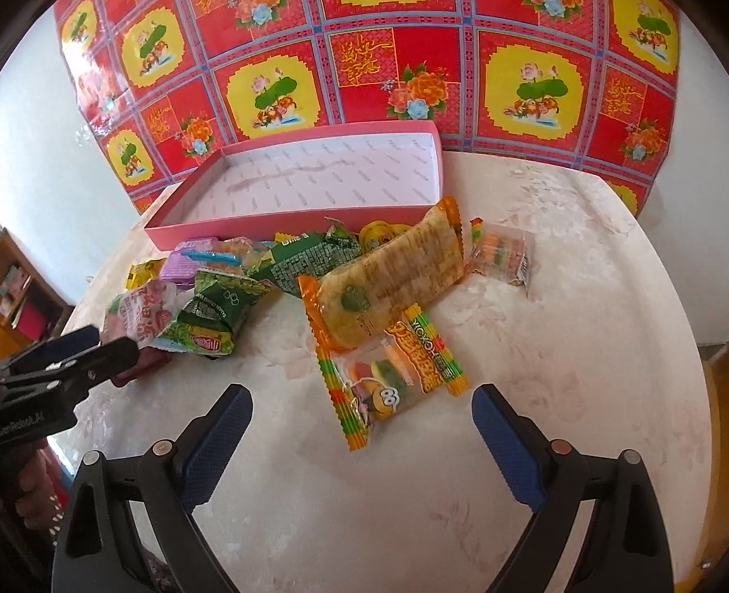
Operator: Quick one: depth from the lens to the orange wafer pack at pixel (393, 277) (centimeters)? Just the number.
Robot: 13.7
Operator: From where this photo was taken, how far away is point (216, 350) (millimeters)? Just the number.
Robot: 141
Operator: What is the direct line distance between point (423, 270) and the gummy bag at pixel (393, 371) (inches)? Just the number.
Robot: 2.2
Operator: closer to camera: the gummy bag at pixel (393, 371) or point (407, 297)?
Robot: gummy bag at pixel (393, 371)
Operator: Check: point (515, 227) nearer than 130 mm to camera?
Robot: no
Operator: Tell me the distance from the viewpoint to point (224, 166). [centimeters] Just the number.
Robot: 33.3
